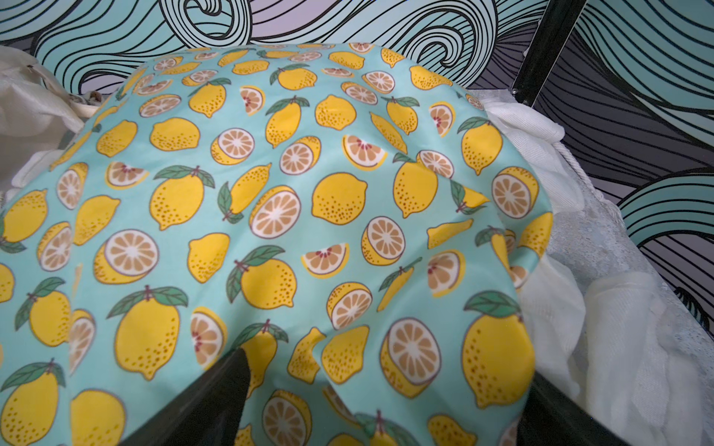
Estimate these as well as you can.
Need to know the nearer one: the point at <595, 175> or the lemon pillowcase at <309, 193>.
The lemon pillowcase at <309, 193>

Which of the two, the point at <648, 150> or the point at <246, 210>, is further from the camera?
The point at <648, 150>

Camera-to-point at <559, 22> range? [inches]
About 13.9in

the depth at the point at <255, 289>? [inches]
About 3.7in

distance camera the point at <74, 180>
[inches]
About 4.3in

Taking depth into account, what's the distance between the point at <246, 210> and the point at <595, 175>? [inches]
About 16.9in

